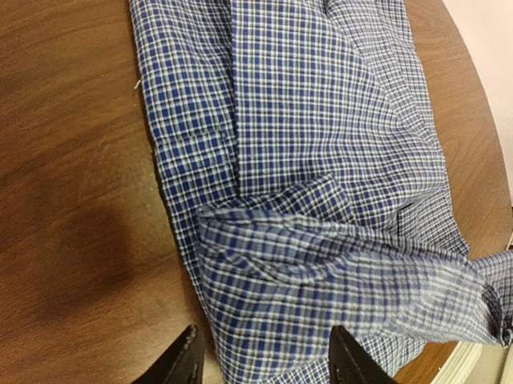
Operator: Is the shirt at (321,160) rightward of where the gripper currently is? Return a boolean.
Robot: true
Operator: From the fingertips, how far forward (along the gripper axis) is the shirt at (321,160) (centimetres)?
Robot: 10.0 cm
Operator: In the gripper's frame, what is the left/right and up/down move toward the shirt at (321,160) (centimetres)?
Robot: 3.4 cm to the right, 4.1 cm up
